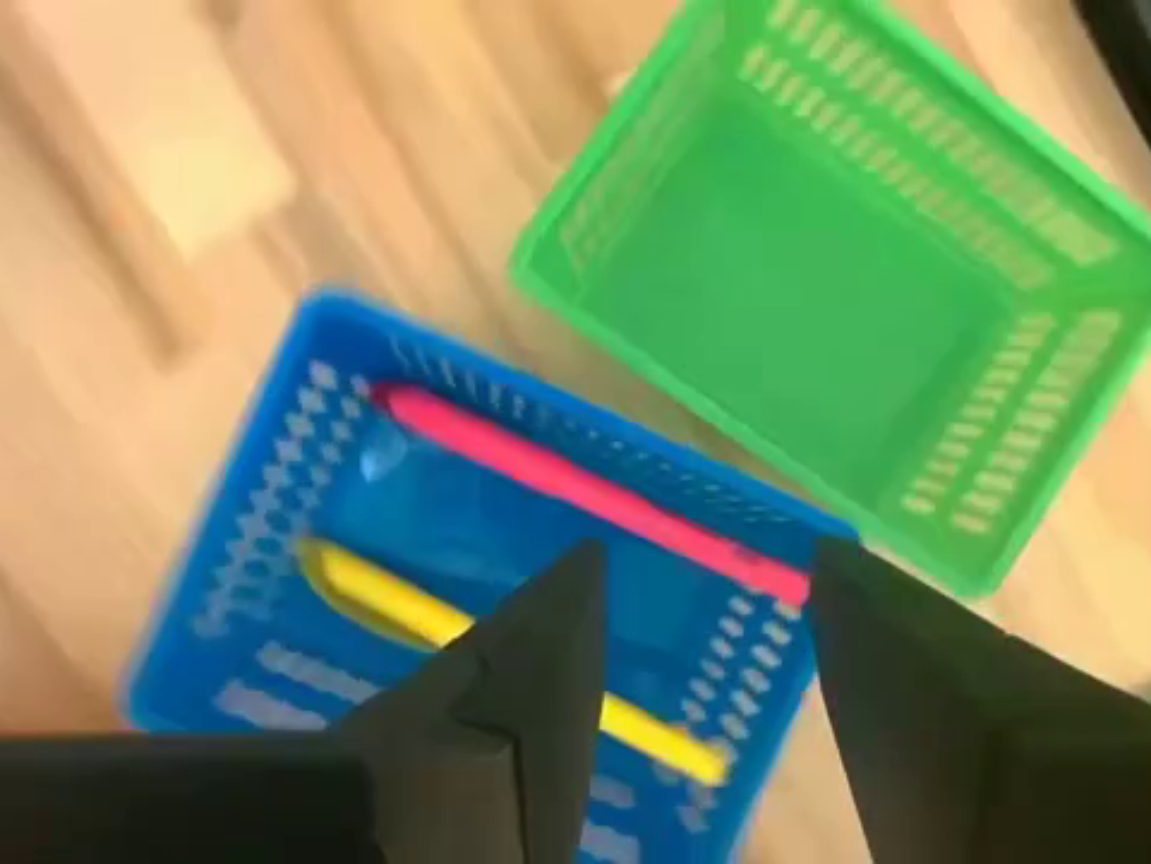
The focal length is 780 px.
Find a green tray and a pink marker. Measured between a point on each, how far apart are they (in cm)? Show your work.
Green tray: at (854, 274), depth ~ 25.6 cm
Pink marker: at (576, 488), depth ~ 21.5 cm
Offset in the image plane ~ 11.1 cm
Depth offset = 25.6 - 21.5 = 4.1 cm
Straight-line distance = sqrt(offset in the image plane**2 + depth offset**2) = sqrt(11.1**2 + 4.1**2) = 11.8 cm
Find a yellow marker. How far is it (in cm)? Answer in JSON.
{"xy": [401, 603], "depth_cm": 22.1}
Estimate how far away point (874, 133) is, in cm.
23.3
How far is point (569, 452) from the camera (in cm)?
22.7
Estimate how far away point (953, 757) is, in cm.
6.8
